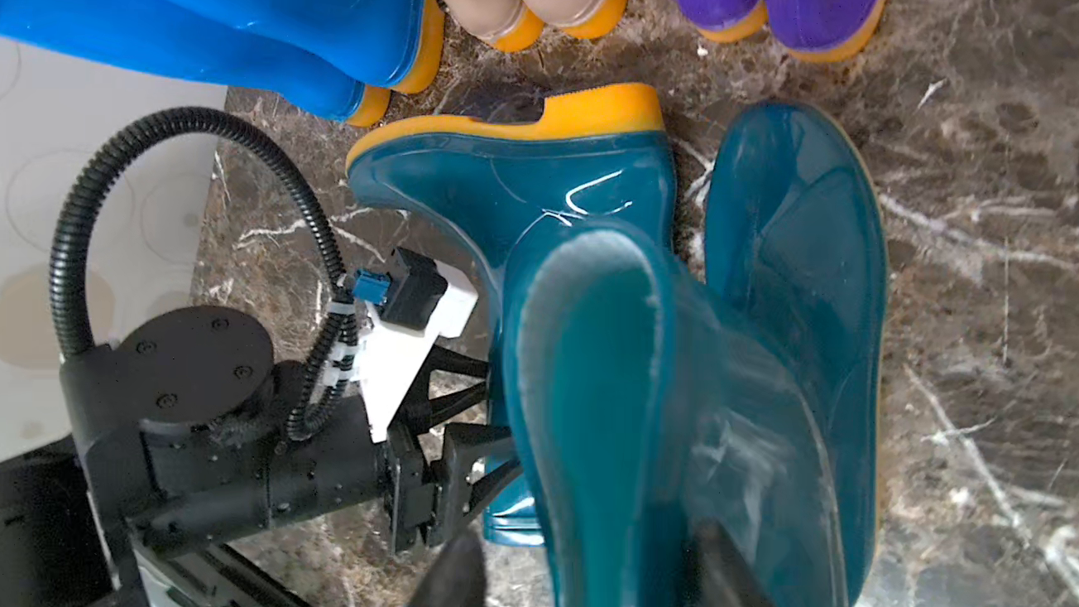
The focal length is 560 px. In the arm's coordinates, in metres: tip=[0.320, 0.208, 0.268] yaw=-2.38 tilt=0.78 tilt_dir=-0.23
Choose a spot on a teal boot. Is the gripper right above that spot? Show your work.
Teal boot: pixel (508, 184)
Spot straight below the gripper: (588, 554)
Gap right in the picture ≈ -0.162 m
Gap up in the picture ≈ 0.126 m
Picture right, in the arm's axes = (cos(yaw), sin(yaw)) = (cos(-2.38), sin(-2.38)) = (-0.724, -0.690)
Picture up, in the arm's axes = (-sin(yaw), cos(yaw)) = (0.690, -0.724)
Move = gap right · picture right + gap up · picture up = -0.162 · (-0.724, -0.690) + 0.126 · (0.690, -0.724) = (0.204, 0.021) m
Target = tip + move = (0.320, 0.208) + (0.204, 0.021) = (0.524, 0.229) m
Distance to move = √(0.204² + 0.021²) = 0.205 m
Lined up (within 0.02 m)? 0.205 ≥ 0.02, so no
